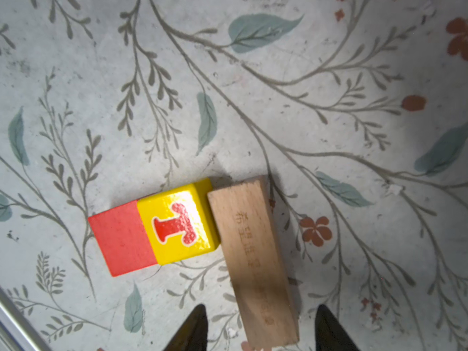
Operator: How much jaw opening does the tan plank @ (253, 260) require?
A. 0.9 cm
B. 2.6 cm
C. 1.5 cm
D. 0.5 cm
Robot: B. 2.6 cm
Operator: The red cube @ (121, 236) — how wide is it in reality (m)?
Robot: 0.030 m
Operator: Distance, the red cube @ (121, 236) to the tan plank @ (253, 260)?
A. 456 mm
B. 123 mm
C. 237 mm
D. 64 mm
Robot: D. 64 mm
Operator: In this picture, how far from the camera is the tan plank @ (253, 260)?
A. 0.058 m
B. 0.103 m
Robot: B. 0.103 m
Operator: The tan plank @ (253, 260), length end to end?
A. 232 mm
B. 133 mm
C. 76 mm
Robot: C. 76 mm
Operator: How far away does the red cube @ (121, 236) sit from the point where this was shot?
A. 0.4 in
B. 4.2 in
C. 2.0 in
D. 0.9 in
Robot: B. 4.2 in
